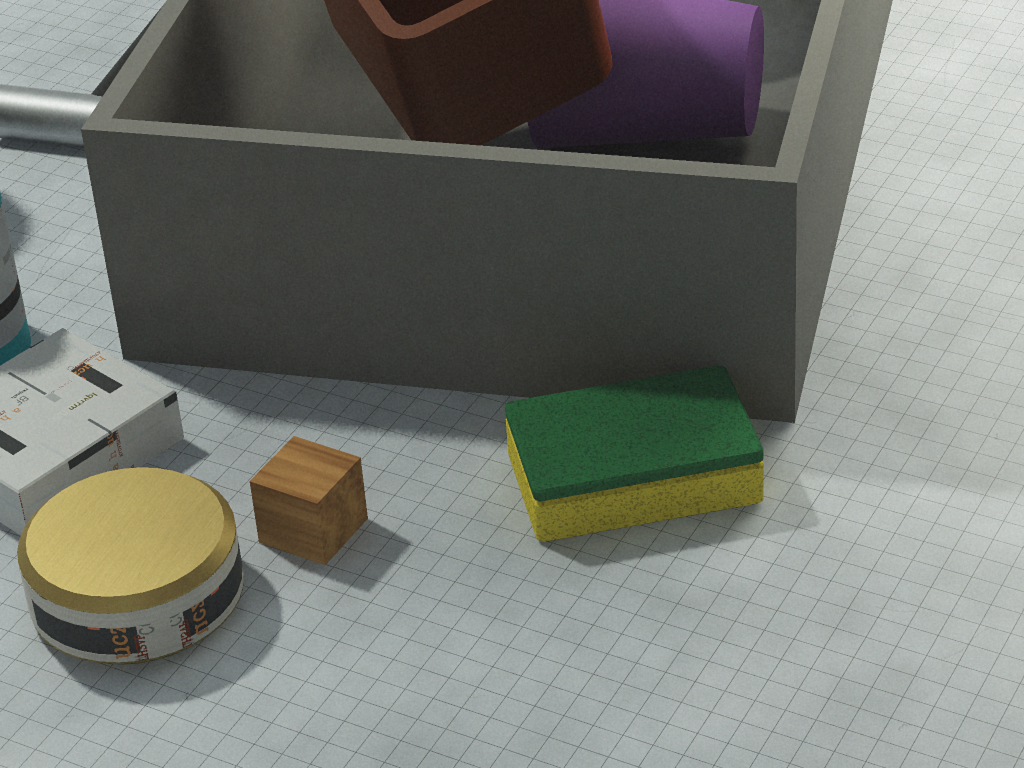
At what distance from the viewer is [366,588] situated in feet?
3.411

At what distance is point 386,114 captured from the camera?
4.327ft

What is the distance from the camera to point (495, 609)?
1.025 metres

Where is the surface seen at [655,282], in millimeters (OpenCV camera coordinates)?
(59, -42, 1080)

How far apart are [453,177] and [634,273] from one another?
0.084 m

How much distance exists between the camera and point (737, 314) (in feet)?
3.544

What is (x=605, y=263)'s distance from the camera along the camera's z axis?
3.542 feet

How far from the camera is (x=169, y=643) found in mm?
1006

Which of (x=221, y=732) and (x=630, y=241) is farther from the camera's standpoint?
(x=630, y=241)

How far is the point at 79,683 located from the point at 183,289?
0.206 meters

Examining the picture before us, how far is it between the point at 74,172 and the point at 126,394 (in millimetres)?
227

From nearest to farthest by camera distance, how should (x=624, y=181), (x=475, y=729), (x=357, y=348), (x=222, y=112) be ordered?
(x=475, y=729) < (x=624, y=181) < (x=357, y=348) < (x=222, y=112)

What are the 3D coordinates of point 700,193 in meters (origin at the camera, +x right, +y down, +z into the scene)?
(0.075, -0.076, 1.048)

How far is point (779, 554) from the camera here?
41.00 inches

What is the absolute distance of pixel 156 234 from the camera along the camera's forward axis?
1.124 m

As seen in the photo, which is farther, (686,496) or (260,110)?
(260,110)

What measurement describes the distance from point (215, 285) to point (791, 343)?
9.81 inches
